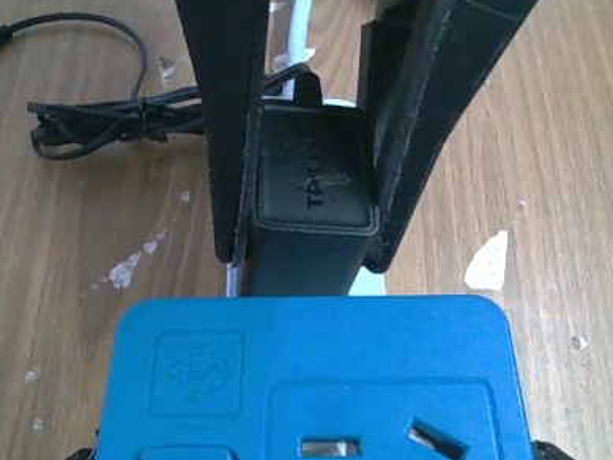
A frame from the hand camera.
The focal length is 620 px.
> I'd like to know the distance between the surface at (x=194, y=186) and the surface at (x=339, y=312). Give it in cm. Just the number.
14
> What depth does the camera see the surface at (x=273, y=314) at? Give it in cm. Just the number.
9
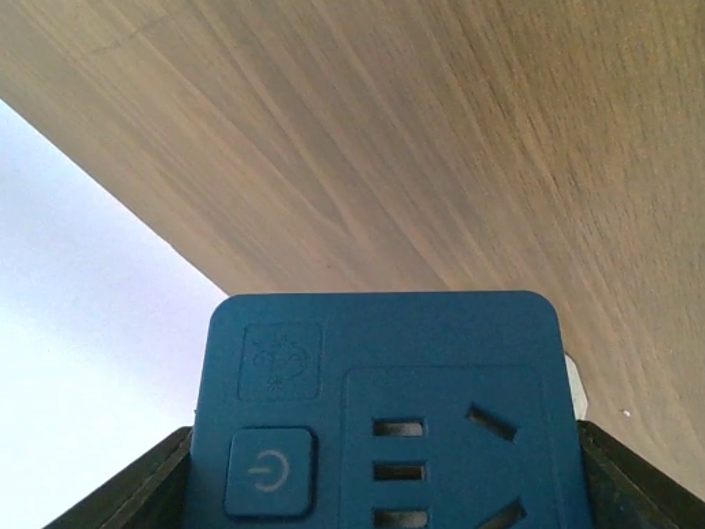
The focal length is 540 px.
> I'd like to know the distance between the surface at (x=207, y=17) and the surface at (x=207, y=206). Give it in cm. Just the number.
10
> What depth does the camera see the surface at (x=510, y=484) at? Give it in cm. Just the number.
8
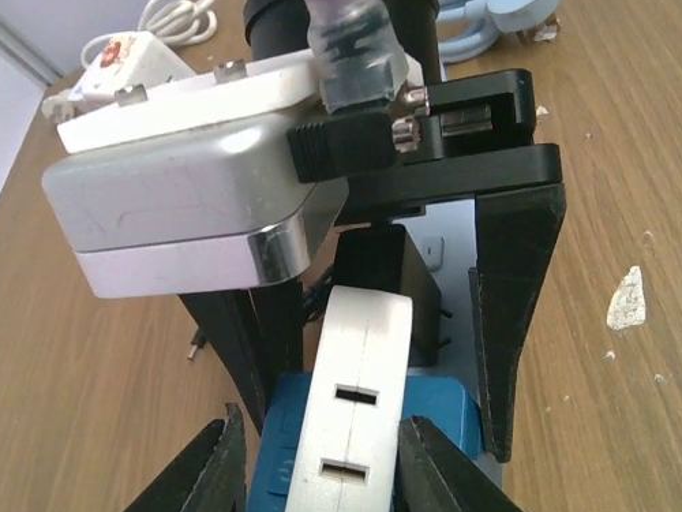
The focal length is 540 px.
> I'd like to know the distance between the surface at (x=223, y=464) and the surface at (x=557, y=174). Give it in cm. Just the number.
9
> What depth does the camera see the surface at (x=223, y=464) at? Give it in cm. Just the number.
8
